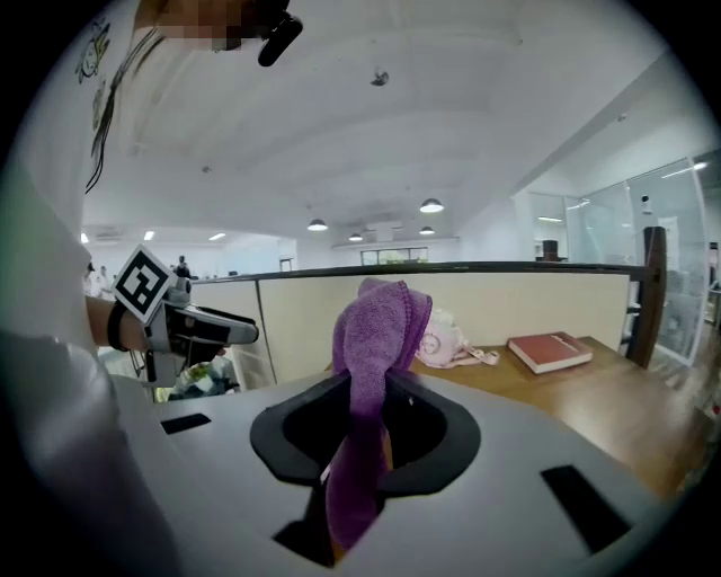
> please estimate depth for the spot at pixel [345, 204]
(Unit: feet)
17.4
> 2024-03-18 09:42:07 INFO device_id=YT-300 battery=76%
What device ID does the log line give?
The device ID in the log line is YT-300.
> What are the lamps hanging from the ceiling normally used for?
They are normally used to light up the room.
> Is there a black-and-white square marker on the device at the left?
Yes, a black-and-white square marker is attached to it.
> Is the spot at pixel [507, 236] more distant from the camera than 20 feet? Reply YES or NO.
NO
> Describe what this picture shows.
A black gripper holds a purple cloth near a wooden desk with a red book and a pink item on it, in a large office-like room with a white ceiling.
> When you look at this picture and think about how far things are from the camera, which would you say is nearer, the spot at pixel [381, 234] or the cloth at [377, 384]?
cloth at [377, 384]
